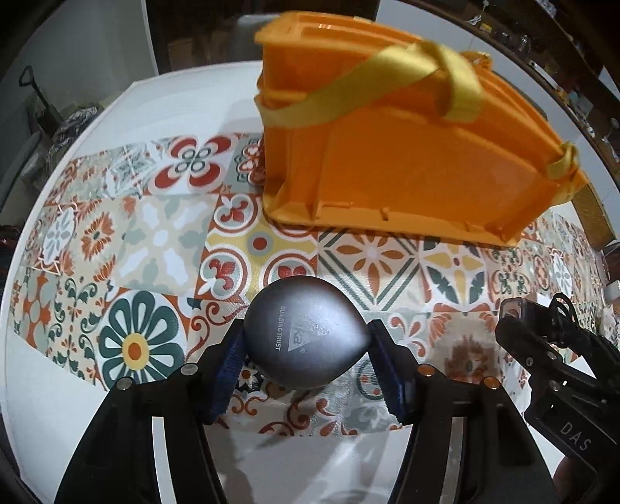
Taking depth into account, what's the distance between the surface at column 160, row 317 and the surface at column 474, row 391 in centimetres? 19.5
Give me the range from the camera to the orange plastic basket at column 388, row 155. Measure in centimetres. 12.9
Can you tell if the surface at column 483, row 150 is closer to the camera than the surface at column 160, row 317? yes
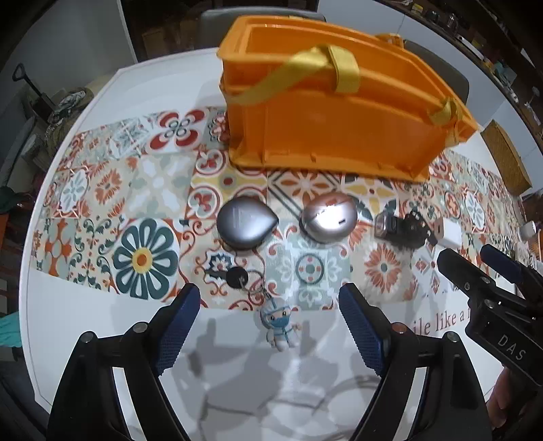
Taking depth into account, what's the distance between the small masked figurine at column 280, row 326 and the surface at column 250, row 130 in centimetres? 19.0
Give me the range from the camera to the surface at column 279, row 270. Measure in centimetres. 20.8
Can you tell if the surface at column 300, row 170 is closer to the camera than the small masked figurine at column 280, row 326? no
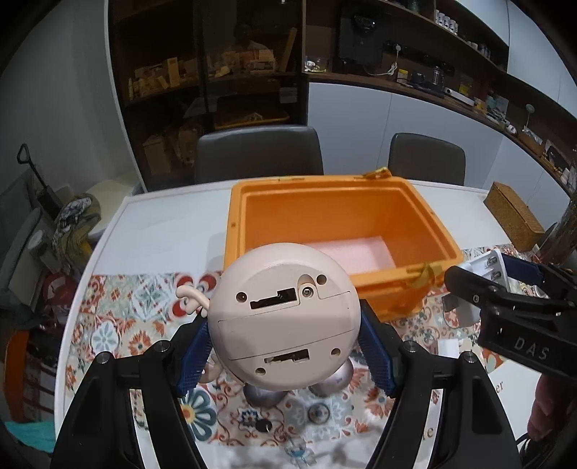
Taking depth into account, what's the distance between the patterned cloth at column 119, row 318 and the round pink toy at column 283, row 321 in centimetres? 39.6
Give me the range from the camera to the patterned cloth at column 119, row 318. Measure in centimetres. 31.0
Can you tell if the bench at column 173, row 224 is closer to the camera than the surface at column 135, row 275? no
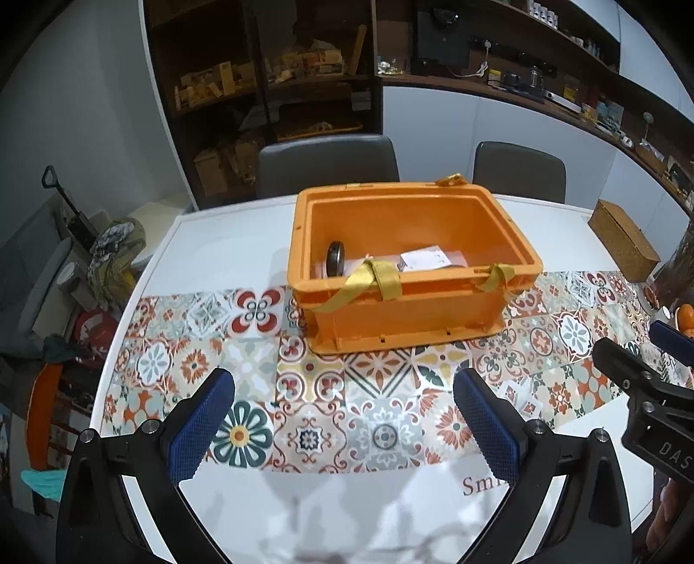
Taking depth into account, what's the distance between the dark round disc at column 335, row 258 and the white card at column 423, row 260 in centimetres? 14.6
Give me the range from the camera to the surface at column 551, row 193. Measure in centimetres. 61.3
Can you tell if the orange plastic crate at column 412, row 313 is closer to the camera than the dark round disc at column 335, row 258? yes
